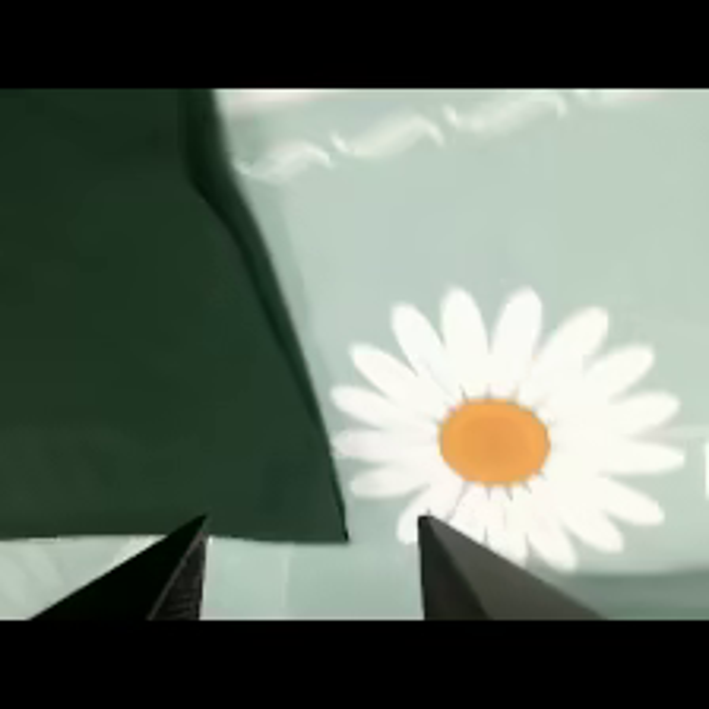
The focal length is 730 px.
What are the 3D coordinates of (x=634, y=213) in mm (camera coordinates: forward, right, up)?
(218, 98, 54)

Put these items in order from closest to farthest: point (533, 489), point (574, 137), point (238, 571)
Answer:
point (574, 137) < point (533, 489) < point (238, 571)

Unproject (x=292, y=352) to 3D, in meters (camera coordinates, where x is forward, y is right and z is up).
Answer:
(0.275, -0.006, 0.016)

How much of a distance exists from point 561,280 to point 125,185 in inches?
6.13

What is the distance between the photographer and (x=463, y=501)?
0.919 feet

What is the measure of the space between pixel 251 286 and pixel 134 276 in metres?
0.048

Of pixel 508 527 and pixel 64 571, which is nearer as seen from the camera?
pixel 508 527

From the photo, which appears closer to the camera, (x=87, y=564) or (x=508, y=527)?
(x=508, y=527)

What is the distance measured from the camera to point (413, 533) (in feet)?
0.969

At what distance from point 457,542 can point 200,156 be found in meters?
0.158

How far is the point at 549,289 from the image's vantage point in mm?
234

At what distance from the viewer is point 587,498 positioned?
0.865ft

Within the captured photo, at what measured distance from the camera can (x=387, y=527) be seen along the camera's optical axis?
0.298 meters

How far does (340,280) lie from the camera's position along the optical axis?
0.841 ft

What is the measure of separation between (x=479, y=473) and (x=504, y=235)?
0.090m

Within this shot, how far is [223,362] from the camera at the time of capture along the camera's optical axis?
11.27 inches

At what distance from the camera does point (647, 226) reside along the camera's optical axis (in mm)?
219

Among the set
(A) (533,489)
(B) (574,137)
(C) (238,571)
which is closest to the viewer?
(B) (574,137)

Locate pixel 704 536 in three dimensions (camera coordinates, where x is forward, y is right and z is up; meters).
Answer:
(0.256, 0.140, -0.050)

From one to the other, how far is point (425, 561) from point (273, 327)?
4.64 inches

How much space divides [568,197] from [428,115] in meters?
0.049

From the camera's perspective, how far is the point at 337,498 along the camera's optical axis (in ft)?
0.983

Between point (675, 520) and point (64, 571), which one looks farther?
point (64, 571)
